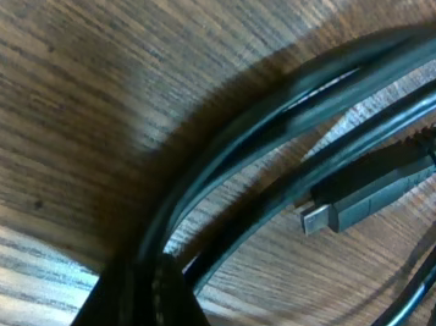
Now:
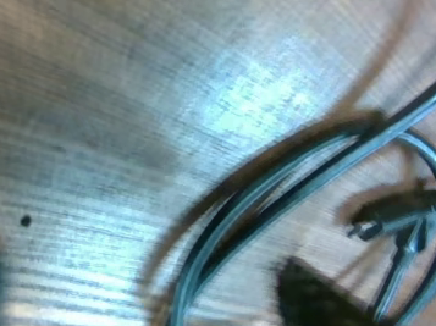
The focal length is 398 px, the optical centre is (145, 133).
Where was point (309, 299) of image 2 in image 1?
on the gripper
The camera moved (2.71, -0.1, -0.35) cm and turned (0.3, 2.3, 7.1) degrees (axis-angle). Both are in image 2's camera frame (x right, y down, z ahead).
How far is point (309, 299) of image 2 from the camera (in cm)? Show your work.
Match in image 1: it moves with the camera, so can't triangulate
Estimated depth ≈ 7.4 cm
